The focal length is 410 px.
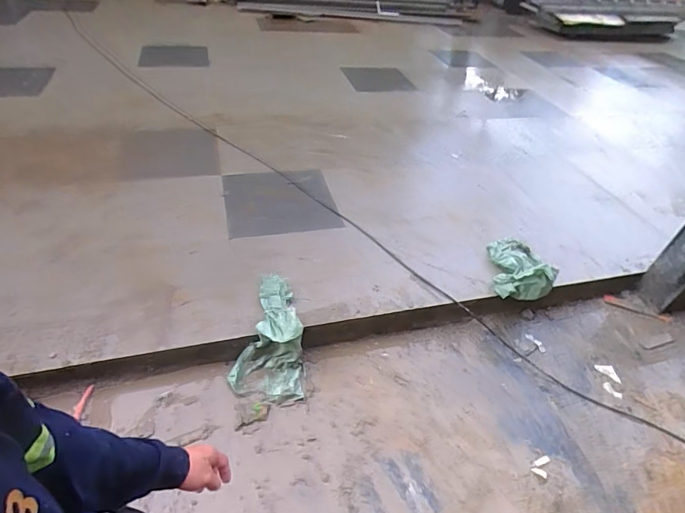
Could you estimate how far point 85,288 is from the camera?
1.643 metres

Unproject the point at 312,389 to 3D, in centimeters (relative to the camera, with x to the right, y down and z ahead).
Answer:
(-11.4, 50.3, 154.7)

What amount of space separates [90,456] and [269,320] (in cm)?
109.6

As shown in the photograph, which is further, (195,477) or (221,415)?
(221,415)

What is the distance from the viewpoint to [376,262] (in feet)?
6.284

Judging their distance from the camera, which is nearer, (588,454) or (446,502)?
(446,502)

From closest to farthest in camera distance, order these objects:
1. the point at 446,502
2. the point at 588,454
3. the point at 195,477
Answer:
the point at 195,477
the point at 446,502
the point at 588,454

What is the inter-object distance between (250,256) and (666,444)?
5.816 feet

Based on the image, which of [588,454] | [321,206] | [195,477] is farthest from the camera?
[321,206]

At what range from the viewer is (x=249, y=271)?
1.809 m

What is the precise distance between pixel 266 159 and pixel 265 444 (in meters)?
1.848

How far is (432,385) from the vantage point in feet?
5.256

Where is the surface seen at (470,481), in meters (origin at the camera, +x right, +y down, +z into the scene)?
(0.429, 0.755, 1.373)

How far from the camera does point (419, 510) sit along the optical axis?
1294mm

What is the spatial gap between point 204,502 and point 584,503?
1.208m

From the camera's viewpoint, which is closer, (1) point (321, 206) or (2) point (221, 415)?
(2) point (221, 415)

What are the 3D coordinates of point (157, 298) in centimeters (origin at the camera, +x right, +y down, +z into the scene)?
(-71.7, 16.3, 159.0)

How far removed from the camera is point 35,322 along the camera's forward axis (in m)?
1.465

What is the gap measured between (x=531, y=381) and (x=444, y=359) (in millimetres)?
358

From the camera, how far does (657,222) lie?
2205 mm

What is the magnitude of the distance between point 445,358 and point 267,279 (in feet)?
2.685

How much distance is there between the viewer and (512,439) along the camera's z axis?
147.7cm

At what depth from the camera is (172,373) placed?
1552 mm
